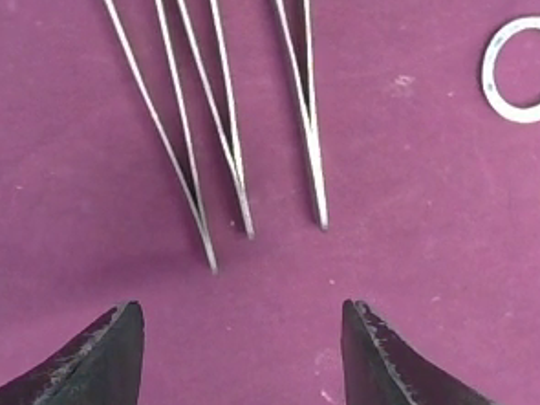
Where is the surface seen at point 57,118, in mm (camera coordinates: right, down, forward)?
(-54, -21, 181)

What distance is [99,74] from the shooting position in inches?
7.08

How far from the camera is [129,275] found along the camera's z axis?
0.198 metres

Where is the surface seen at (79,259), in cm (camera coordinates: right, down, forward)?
(-5.1, 1.5, 19.4)

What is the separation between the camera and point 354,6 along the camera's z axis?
0.186m

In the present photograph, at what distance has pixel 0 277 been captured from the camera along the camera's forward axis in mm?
192

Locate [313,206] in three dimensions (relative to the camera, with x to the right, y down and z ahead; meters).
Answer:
(0.012, 0.001, 0.200)

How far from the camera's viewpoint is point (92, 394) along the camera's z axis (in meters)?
0.105

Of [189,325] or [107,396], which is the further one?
[189,325]

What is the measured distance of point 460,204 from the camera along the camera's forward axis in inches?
8.30

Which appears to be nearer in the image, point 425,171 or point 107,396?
point 107,396

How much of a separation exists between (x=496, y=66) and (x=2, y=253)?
0.474ft

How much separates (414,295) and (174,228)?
7.6 cm

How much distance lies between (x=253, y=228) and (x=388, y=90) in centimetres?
5.3

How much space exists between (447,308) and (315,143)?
72mm

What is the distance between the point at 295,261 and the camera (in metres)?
0.206

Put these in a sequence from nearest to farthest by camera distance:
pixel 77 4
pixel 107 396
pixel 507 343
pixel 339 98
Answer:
pixel 107 396, pixel 77 4, pixel 339 98, pixel 507 343

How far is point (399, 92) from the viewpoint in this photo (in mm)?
196

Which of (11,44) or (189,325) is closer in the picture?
(11,44)

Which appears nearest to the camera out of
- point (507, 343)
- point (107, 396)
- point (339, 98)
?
point (107, 396)

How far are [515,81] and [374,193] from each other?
0.051 meters

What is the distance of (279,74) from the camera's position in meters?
0.188

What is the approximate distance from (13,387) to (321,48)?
12.1 cm
